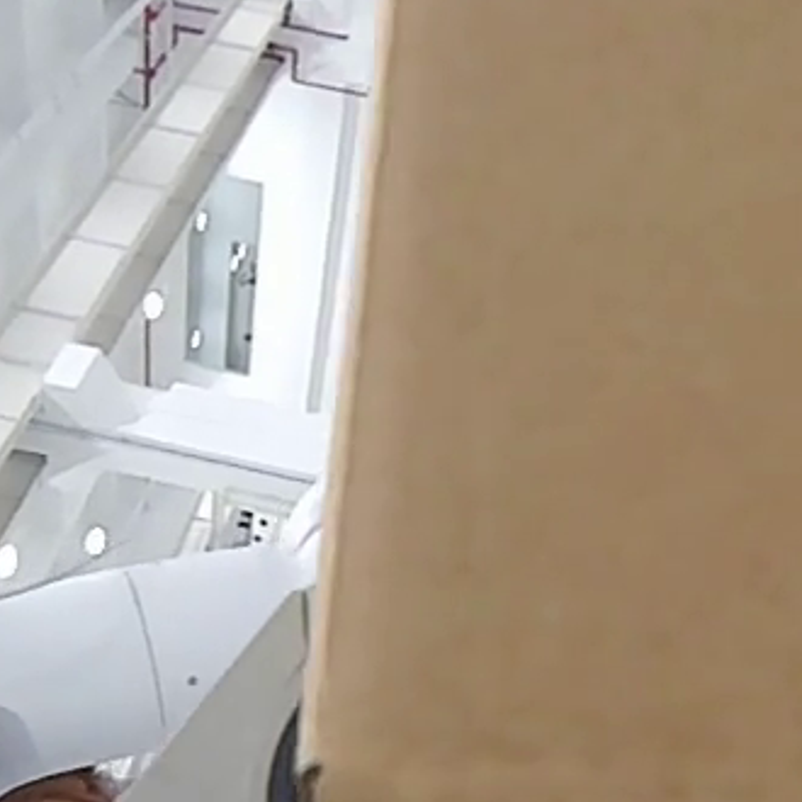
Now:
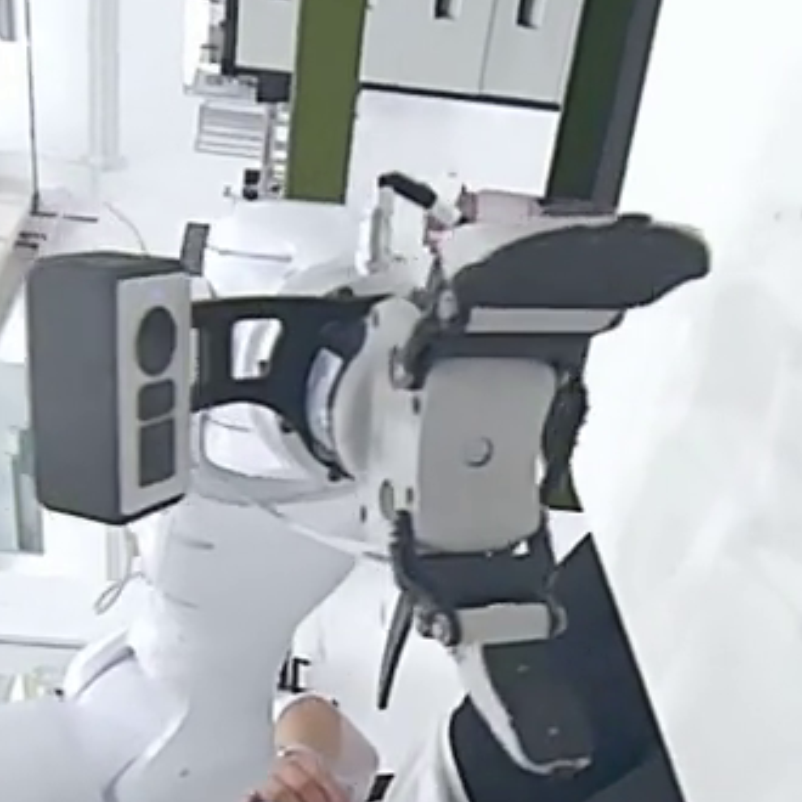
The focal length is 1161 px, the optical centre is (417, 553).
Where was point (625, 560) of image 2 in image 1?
out of view
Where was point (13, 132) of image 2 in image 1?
out of view
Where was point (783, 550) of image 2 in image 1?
out of view
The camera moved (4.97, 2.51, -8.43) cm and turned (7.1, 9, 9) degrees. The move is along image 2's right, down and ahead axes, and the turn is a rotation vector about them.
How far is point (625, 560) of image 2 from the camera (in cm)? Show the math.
Same point in image 1: out of view, so can't triangulate
Estimated depth ≈ 61.3 cm
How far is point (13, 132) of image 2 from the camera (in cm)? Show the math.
Same point in image 1: out of view, so can't triangulate
Estimated depth ≈ 638.4 cm
